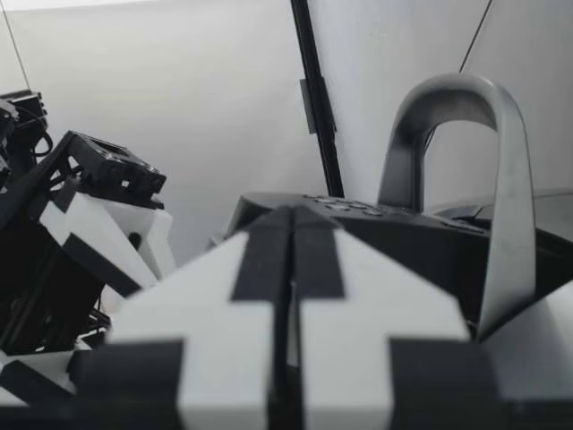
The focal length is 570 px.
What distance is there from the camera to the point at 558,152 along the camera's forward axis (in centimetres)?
48.6

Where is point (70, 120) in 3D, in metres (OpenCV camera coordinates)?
(-0.348, -0.167, 0.928)

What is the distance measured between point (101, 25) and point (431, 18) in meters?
0.538

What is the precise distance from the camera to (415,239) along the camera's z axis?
9.23 inches

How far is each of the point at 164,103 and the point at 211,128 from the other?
3.35 inches

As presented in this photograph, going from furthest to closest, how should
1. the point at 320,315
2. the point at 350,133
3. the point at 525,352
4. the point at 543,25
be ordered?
the point at 350,133 → the point at 543,25 → the point at 525,352 → the point at 320,315

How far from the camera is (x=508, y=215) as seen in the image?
22.8 cm

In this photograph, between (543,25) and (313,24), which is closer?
(543,25)

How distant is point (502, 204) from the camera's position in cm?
22.7

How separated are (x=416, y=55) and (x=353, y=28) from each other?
0.146 m

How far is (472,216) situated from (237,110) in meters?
0.617

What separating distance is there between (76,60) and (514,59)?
2.216ft

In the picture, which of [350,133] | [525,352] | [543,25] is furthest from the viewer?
[350,133]

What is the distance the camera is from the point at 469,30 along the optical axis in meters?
0.550

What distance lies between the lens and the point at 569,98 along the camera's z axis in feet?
1.512

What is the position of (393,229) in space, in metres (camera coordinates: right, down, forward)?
(0.044, 0.003, 0.229)

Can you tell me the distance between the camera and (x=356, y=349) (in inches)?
2.49

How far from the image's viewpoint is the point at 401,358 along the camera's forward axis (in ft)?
0.202

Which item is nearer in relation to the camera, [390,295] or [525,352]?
[390,295]

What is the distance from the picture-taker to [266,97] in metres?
0.901

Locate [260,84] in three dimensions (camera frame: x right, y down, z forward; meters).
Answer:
(-0.038, -0.218, 0.898)

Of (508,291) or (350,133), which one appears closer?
(508,291)

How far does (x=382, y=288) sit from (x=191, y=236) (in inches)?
35.23
